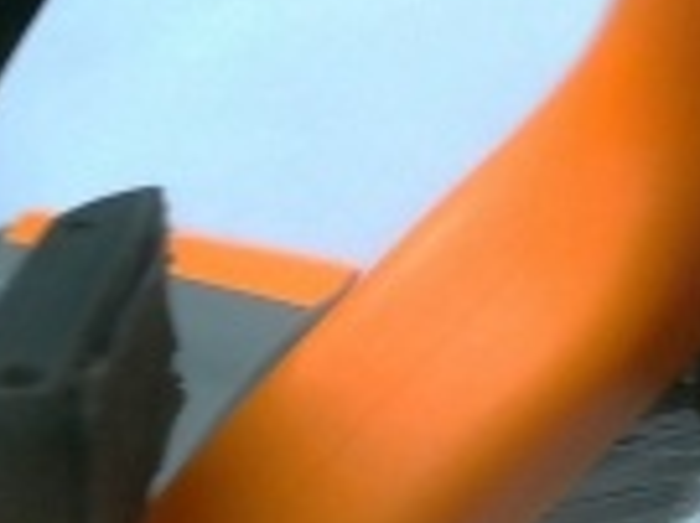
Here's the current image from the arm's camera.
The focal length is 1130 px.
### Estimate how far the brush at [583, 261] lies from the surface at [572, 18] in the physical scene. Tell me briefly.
About 0.226 metres.

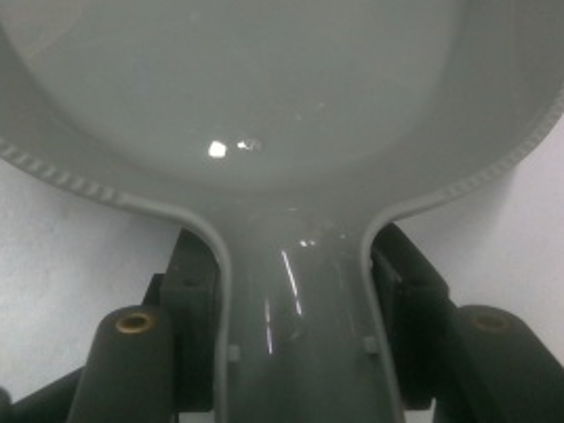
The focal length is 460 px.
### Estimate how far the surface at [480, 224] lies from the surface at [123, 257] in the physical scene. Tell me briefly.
About 0.112 metres.

